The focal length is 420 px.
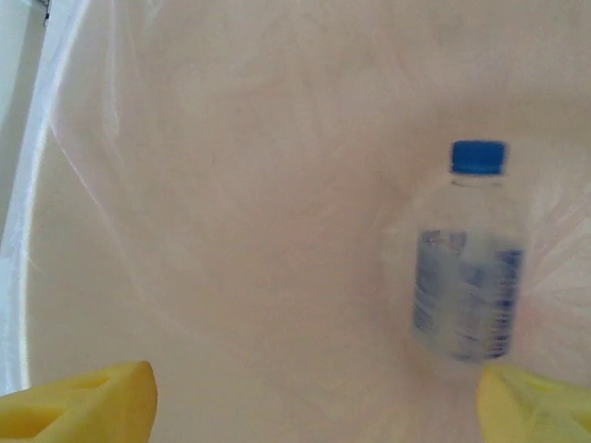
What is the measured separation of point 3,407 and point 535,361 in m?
0.34

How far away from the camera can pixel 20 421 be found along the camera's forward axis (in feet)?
0.24

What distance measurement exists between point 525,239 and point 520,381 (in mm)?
270

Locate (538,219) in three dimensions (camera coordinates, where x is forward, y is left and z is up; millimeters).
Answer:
(313, -187, 2)

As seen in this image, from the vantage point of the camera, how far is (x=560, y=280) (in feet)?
1.00

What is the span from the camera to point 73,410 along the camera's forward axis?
0.225 ft

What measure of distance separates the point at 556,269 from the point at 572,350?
6.0cm

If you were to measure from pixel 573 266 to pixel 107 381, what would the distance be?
331 millimetres

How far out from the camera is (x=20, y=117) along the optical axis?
617 mm

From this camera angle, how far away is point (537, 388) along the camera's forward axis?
0.08m

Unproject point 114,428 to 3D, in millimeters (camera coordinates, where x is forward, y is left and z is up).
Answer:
(76, 33, -38)

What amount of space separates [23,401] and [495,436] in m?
0.09

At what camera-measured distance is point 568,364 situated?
0.968ft

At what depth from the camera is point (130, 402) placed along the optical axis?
82mm

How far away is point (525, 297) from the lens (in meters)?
0.31

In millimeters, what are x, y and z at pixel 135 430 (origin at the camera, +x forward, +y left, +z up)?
(85, 33, -43)

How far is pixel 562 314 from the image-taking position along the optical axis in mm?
300

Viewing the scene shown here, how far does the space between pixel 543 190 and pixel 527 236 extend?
3.6 centimetres
